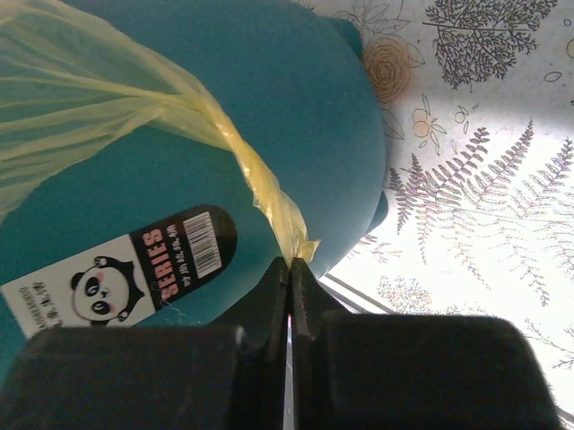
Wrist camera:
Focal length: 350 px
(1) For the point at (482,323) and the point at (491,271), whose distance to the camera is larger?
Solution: point at (491,271)
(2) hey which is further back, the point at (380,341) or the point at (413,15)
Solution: point at (413,15)
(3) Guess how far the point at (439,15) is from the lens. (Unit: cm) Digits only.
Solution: 18.6
